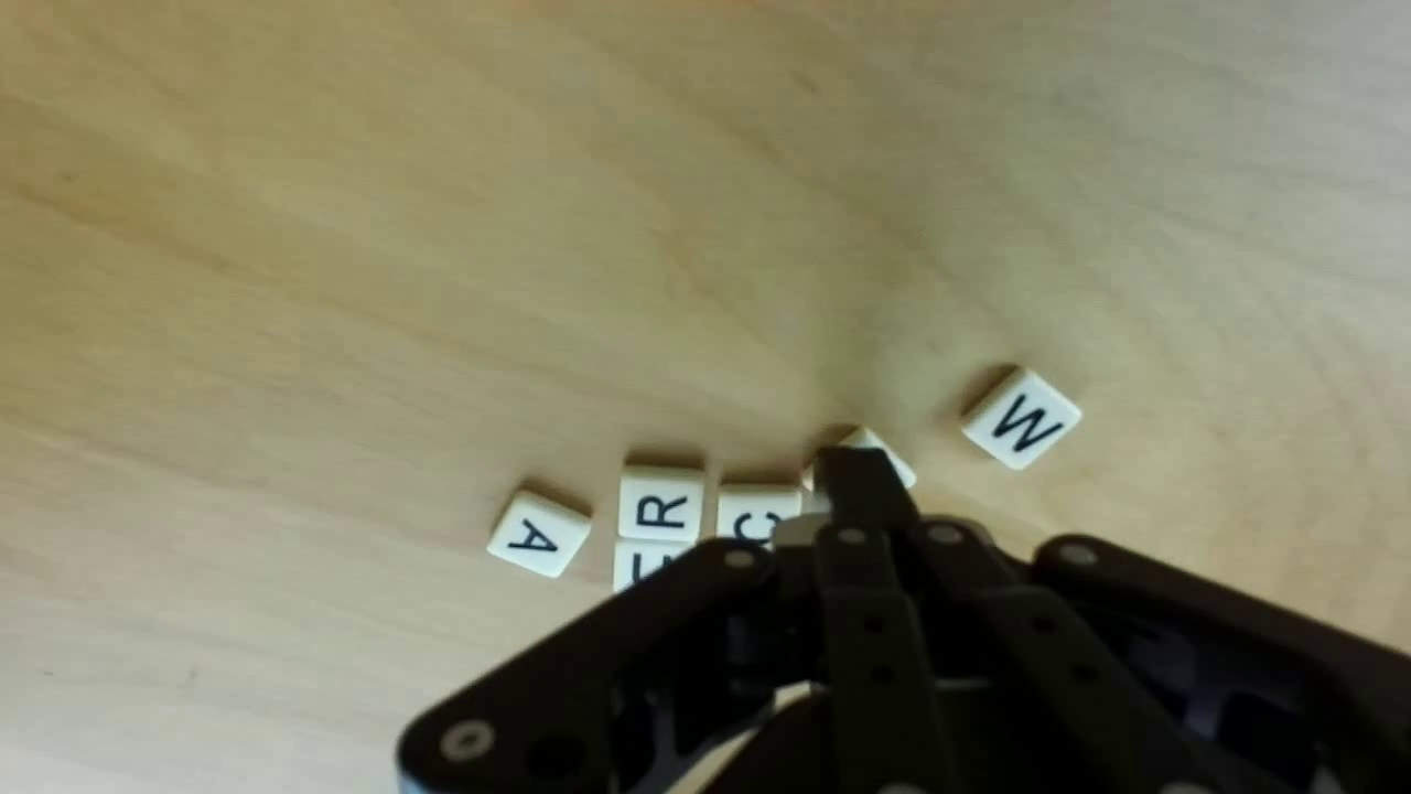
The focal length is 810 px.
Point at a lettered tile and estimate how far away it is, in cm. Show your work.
Location: (1026, 415)
Edges: (986, 451), (1055, 389)
Span in the image = sqrt((1055 - 986)^2 + (451 - 389)^2) = 93 px
Real span: about 1.9 cm
Distance from the camera = focal length * real span / span in the image = 810 * 1.9 / 93 = 16.5 cm
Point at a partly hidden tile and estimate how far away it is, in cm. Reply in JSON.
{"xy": [629, 558], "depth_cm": 18.8}
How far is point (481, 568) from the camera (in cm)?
19.5
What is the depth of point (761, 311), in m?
0.16
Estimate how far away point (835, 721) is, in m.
0.08
